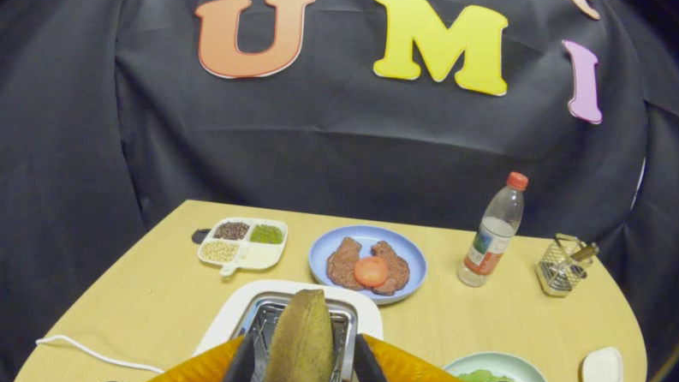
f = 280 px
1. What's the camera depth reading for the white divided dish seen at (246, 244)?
Roughly 19.2 in.
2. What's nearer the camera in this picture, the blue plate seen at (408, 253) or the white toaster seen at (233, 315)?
Going with the white toaster.
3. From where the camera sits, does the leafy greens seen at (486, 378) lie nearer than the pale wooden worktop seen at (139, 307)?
yes
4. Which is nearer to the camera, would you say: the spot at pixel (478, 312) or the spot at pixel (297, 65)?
I'd say the spot at pixel (478, 312).
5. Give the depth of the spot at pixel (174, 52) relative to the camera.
22.6 in from the camera.
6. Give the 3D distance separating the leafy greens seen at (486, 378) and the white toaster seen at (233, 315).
About 12.7 in apart.
